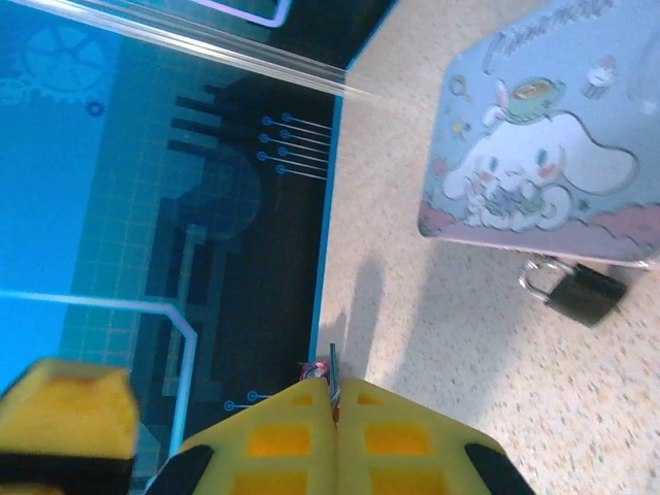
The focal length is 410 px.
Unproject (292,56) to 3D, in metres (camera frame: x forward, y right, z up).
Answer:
(0.795, -0.077, 0.387)

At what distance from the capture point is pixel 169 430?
672mm

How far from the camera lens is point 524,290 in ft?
0.94

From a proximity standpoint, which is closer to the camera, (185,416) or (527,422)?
(527,422)

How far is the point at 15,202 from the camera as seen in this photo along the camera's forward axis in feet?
2.10

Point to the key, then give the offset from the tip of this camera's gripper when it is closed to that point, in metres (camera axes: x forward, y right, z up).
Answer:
(332,369), offset (0.510, 0.000, -0.142)

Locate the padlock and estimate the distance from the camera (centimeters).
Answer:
(580,294), 22.0 centimeters

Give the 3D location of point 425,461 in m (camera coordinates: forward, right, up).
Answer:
(0.059, 0.014, -0.031)

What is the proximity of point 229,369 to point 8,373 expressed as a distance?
1.080ft

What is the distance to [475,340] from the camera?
12.85 inches

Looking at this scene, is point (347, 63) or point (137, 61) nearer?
point (137, 61)

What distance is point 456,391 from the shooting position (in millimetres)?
340

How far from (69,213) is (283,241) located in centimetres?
36.3

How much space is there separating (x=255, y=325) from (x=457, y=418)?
0.48 metres

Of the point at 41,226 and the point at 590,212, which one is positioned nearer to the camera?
the point at 590,212

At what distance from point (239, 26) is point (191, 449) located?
81.9 cm

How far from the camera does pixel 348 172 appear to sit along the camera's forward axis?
68.5cm

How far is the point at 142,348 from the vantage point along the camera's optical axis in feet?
2.21

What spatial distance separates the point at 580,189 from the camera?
0.564 ft
